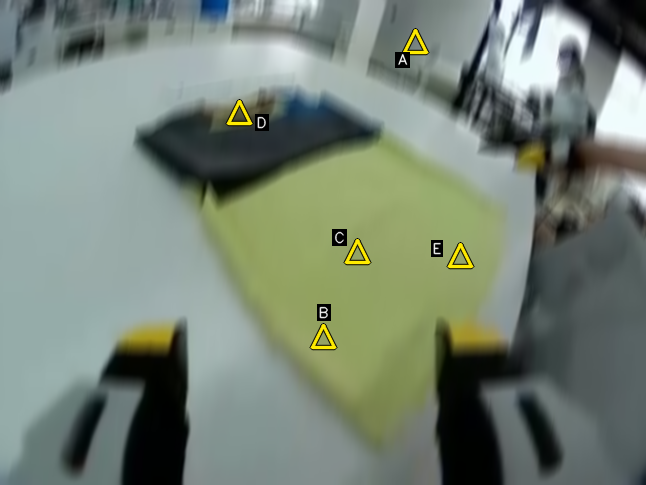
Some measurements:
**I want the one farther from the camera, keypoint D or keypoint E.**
Keypoint D.

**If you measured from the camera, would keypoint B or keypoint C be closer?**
Keypoint B.

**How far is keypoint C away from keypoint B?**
9.0 centimetres.

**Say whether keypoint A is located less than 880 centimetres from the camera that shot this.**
Yes.

